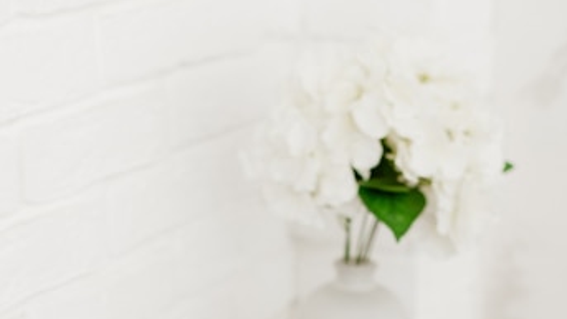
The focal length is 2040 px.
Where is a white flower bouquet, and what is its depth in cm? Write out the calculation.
Pixel: (379, 144)
Edge pixels: (257, 144), (498, 144)
Span in the image = 498 − 257 = 241 px
Actual span ≈ 20.6 cm
Depth = focal length × actual span ÷ span in the image = 2040 × 20.6 ÷ 241 = 174.4 cm
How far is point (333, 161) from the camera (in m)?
1.737
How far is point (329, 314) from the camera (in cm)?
187.5
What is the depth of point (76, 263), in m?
1.725
